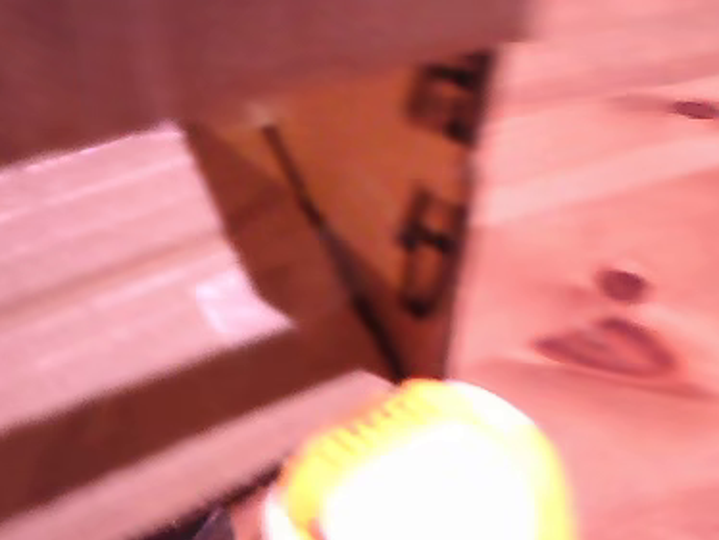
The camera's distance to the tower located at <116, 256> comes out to 0.217 metres.
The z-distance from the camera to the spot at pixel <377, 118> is 0.177 metres.
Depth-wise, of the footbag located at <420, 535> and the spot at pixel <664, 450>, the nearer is the footbag located at <420, 535>.
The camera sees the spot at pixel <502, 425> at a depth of 0.155 metres.
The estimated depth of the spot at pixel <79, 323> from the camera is 0.202 metres.
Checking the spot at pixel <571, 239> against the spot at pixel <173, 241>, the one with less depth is the spot at pixel <173, 241>.
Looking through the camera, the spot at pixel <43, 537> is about 0.167 metres away.
